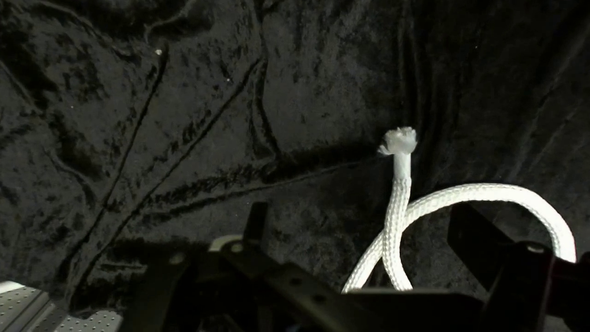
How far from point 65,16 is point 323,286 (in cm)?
30.1

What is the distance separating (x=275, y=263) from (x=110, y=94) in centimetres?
24.7

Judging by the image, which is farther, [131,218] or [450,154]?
[131,218]

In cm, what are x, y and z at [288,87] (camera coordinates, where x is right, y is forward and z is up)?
(-0.6, 26.9, 6.4)

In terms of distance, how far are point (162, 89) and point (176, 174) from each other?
72 mm

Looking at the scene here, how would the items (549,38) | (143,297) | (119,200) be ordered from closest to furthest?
(143,297), (549,38), (119,200)

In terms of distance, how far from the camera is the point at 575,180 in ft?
0.891

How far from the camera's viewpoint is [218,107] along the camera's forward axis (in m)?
0.272

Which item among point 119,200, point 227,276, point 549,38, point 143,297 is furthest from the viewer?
point 119,200

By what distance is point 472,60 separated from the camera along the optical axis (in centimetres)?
25.4

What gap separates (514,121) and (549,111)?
0.085 feet

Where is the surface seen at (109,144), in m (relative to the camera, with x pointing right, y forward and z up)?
(-0.161, 0.291, 0.020)

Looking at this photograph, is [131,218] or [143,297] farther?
[131,218]

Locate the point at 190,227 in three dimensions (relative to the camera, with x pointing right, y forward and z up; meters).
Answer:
(-0.096, 0.304, -0.054)

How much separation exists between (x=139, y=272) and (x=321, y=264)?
0.171 metres

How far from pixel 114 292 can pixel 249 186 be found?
0.170m

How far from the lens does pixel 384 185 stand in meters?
0.281

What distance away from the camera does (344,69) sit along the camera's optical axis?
0.860ft

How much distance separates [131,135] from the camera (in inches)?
11.28

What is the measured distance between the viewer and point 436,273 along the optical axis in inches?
11.80

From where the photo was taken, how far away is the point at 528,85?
255mm

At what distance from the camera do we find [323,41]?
0.259 metres

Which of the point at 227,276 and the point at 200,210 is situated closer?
the point at 227,276
